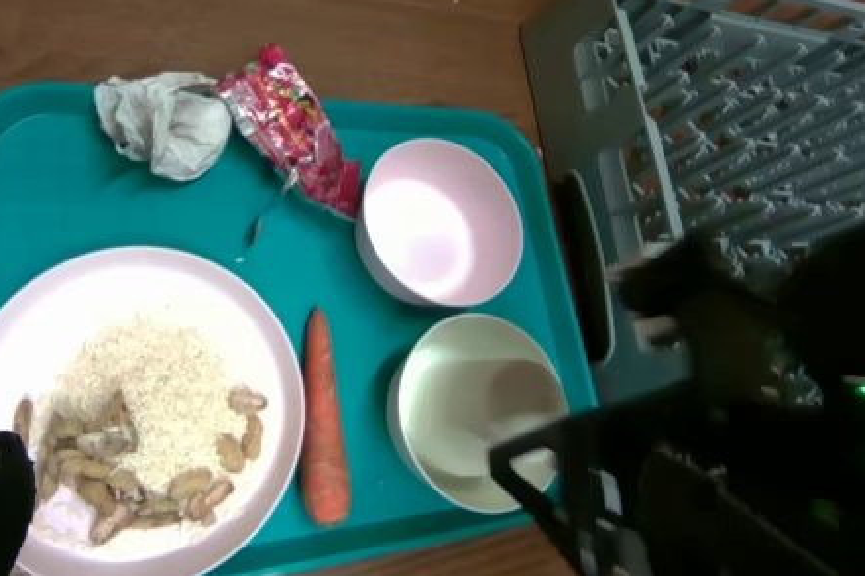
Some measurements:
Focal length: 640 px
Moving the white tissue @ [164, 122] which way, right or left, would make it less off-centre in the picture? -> right
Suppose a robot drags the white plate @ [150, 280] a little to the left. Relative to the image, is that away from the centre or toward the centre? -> away from the centre
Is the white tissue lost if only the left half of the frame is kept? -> no
